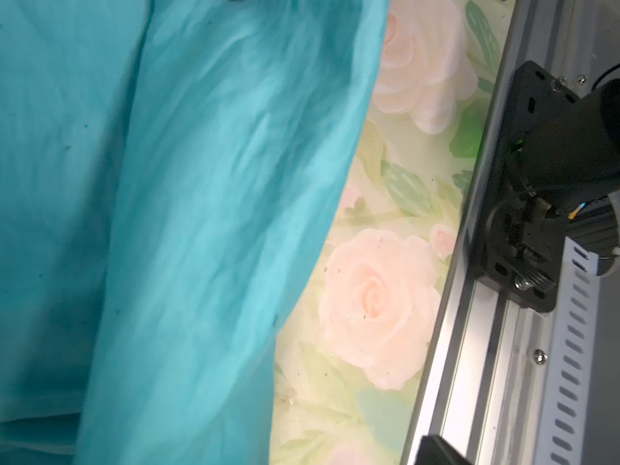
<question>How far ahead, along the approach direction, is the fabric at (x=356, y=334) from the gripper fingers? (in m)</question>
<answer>0.086 m</answer>
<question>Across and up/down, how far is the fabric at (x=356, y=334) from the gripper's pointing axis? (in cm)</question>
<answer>right 4.1 cm and down 3.5 cm</answer>
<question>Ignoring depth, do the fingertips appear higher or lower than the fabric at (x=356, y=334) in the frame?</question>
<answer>lower</answer>
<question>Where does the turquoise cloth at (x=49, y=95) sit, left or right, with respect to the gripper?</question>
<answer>left</answer>
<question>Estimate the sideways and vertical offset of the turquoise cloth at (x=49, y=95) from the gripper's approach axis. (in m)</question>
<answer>left 0.096 m and up 0.087 m</answer>
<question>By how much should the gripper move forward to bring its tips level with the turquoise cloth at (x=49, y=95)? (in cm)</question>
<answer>7.6 cm</answer>
